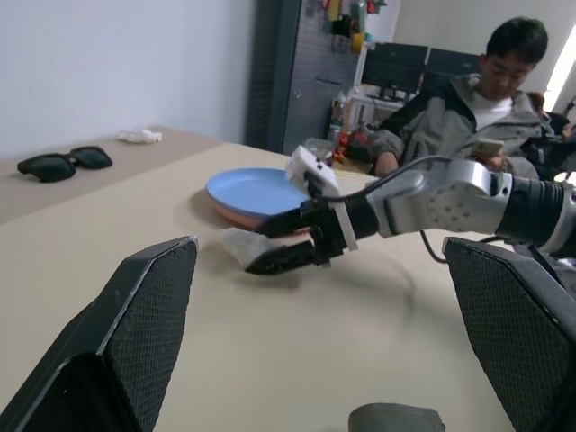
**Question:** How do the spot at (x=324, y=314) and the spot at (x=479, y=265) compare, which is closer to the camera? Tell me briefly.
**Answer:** Pretty sure it's the spot at (x=479, y=265).

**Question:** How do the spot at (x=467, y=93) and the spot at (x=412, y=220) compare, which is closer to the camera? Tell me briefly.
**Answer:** Pretty sure it's the spot at (x=412, y=220).

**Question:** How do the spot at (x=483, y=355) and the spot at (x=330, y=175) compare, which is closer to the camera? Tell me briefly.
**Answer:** Pretty sure it's the spot at (x=483, y=355).

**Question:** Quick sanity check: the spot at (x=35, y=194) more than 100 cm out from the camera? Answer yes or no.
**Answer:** no

